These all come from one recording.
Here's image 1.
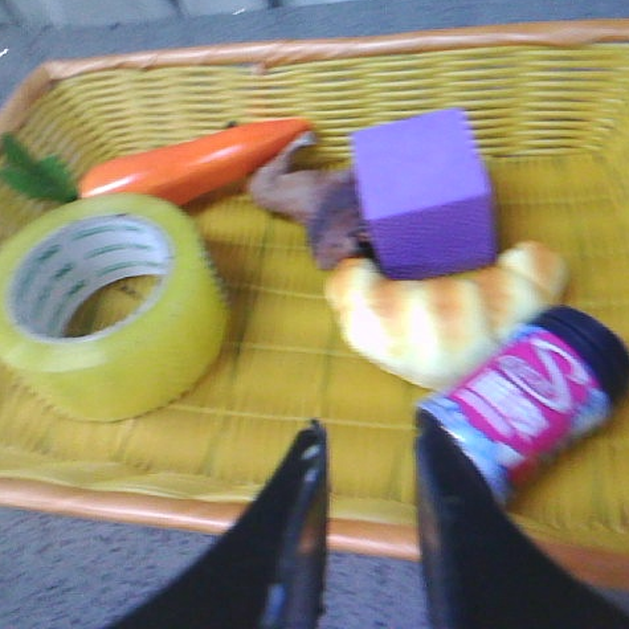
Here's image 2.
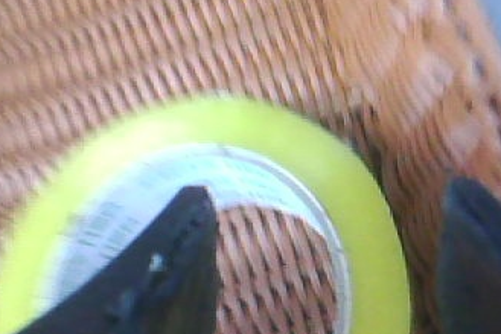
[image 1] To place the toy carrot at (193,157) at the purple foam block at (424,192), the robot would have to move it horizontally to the right in the image.
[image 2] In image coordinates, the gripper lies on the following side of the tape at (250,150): right.
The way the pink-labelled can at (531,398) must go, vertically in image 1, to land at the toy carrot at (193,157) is up.
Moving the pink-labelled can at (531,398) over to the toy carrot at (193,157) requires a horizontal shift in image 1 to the left.
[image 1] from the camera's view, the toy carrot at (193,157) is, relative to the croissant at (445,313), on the left.
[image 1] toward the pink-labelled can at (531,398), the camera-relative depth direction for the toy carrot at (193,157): closer
